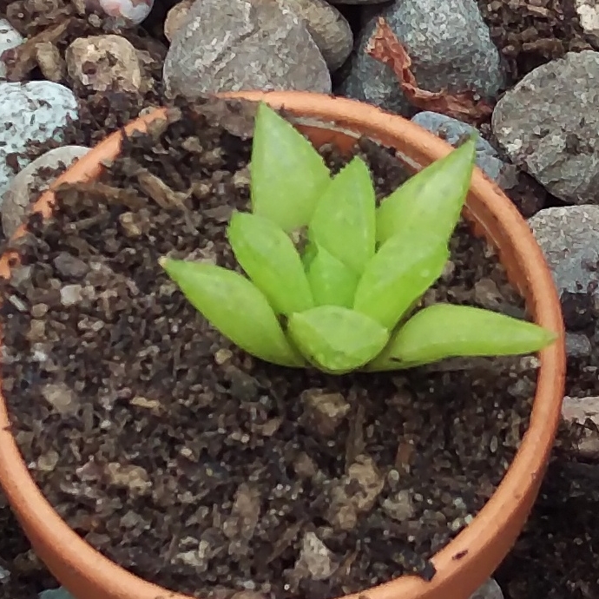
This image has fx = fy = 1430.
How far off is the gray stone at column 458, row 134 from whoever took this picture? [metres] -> 0.248 meters
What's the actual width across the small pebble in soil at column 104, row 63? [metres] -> 0.014 meters
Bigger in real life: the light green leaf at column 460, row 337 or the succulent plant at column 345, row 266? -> the succulent plant
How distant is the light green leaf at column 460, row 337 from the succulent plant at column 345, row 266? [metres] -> 0.017 meters
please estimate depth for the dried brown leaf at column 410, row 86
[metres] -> 0.257 meters
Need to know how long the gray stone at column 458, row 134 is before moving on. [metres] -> 0.018 meters
